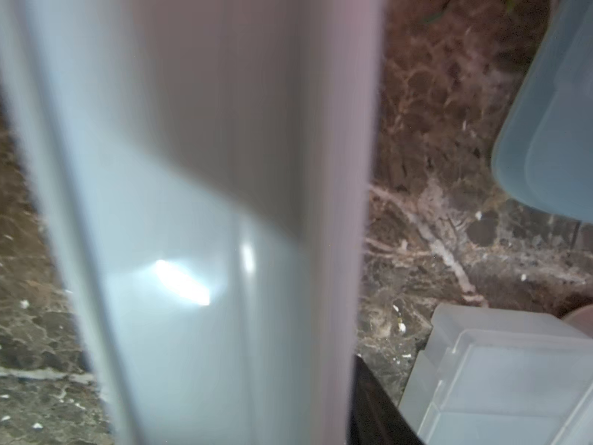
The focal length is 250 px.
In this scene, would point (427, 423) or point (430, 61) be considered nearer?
point (430, 61)

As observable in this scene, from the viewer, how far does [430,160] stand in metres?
0.114

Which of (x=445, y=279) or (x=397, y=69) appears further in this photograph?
(x=445, y=279)

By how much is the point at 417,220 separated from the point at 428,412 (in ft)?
0.322

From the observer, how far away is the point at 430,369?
138mm

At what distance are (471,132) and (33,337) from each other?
22.6 cm

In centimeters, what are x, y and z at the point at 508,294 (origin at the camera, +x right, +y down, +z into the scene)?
(11.5, 3.6, 14.1)

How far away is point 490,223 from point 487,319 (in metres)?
0.047

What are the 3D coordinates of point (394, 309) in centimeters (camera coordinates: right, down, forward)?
(5.2, 4.4, 13.6)

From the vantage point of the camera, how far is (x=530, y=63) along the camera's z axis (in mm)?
107

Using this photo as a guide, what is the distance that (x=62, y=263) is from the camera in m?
0.106

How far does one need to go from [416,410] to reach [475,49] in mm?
169

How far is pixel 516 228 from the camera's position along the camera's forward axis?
13.0cm

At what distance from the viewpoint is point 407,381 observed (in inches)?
6.05

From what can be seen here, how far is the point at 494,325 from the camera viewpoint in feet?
0.425

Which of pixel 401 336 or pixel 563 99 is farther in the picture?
pixel 401 336

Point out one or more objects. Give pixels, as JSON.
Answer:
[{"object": "grey-blue pencil case", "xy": [201, 230]}]

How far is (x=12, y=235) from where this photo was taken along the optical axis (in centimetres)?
10.1
